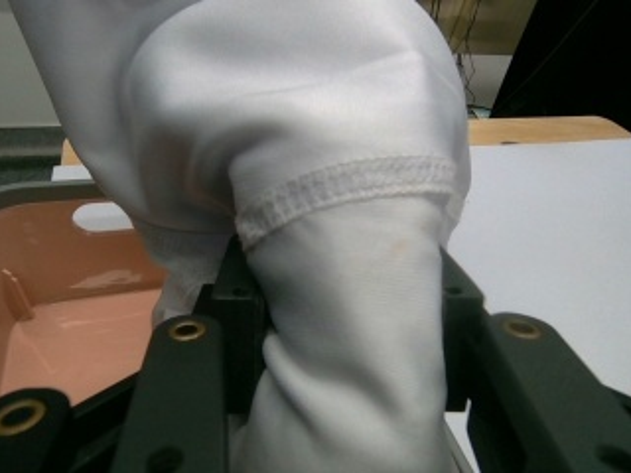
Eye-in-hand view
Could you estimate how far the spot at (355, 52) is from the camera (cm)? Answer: The spot at (355, 52) sits about 7.5 cm away.
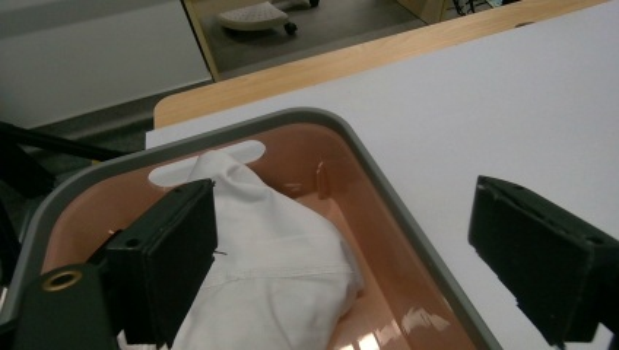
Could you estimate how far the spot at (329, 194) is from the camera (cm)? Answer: The spot at (329, 194) sits about 26.9 cm away.
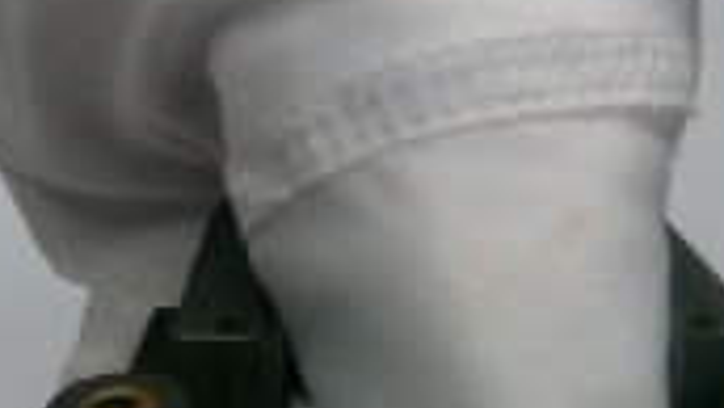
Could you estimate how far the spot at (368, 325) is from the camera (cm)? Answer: The spot at (368, 325) sits about 7.2 cm away.
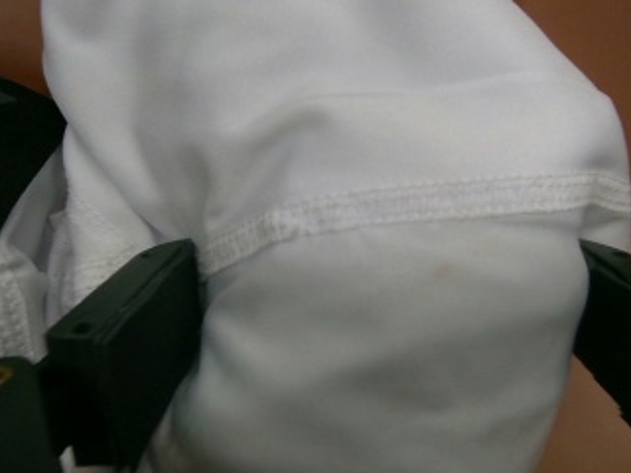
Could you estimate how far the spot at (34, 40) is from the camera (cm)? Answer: The spot at (34, 40) sits about 11.4 cm away.
